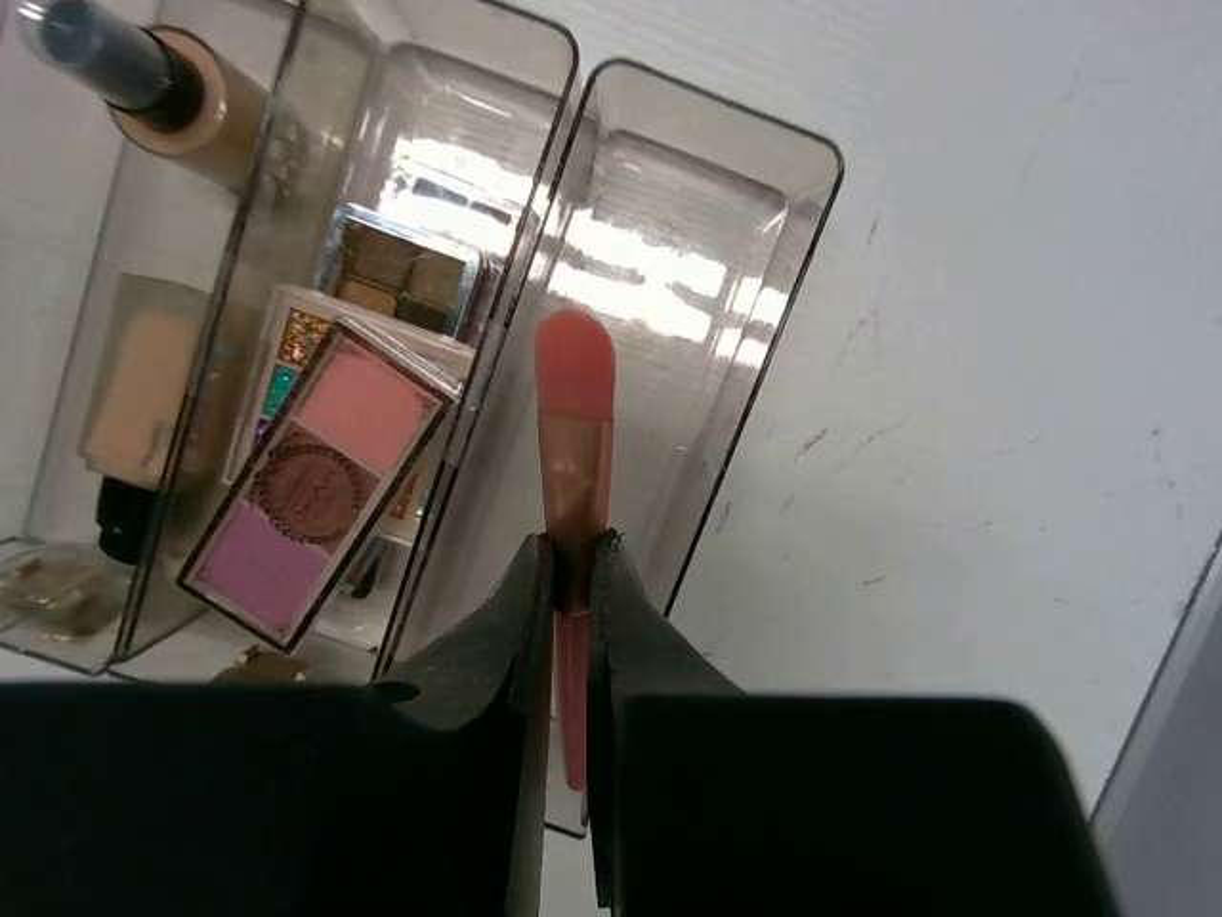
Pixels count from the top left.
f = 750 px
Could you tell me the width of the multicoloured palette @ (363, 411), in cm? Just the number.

4.5

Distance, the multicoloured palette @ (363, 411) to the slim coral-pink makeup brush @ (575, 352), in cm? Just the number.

13.1

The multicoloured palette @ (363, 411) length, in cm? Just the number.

10.7

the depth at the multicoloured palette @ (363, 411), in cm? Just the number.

23.6

